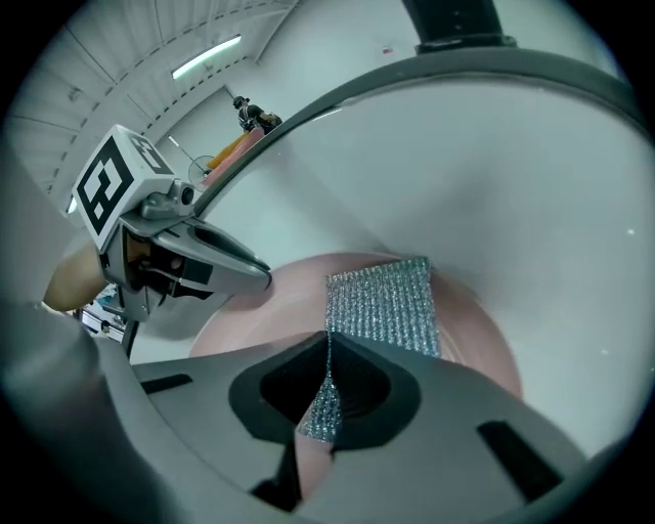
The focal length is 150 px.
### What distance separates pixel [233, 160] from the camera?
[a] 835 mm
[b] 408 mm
a

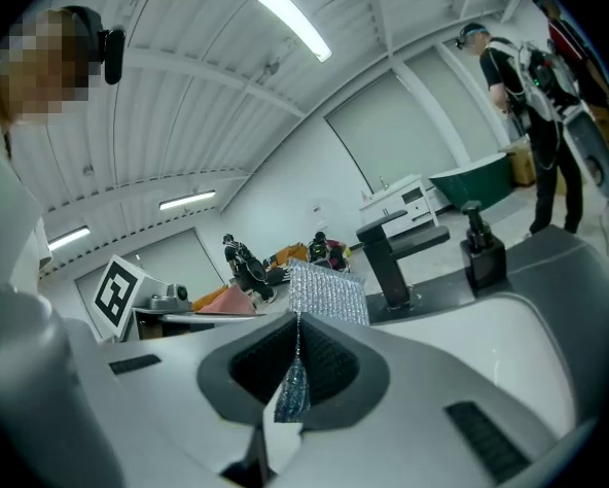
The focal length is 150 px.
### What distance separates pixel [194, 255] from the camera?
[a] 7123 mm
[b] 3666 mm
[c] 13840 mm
b

